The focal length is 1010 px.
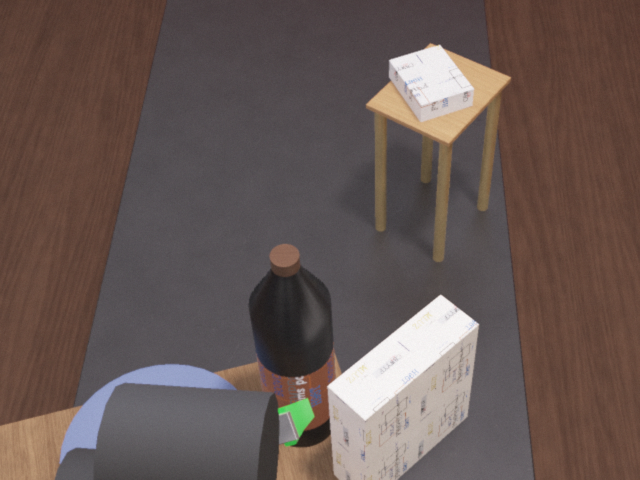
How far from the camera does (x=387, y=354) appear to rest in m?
1.074

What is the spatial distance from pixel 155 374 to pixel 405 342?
1.201 feet

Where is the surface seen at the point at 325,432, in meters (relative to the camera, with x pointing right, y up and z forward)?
(0.007, -0.232, 1.218)

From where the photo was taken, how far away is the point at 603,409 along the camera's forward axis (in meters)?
2.312

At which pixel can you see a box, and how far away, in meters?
[403, 395], 1.058 meters

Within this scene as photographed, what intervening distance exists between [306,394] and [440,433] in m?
0.183

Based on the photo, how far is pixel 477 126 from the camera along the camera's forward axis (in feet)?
5.169

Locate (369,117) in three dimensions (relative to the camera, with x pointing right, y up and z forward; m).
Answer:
(0.078, 0.194, 1.600)

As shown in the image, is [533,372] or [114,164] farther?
[114,164]

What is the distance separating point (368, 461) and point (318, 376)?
10.7cm

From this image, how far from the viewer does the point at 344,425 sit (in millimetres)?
1078

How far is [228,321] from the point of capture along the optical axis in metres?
1.353

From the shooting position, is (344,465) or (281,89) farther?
(281,89)

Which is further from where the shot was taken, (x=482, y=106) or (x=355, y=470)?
(x=482, y=106)

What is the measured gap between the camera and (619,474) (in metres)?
2.206

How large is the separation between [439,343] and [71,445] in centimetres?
47.1

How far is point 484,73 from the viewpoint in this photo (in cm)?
129.3

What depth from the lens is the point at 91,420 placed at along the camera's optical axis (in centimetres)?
124.6
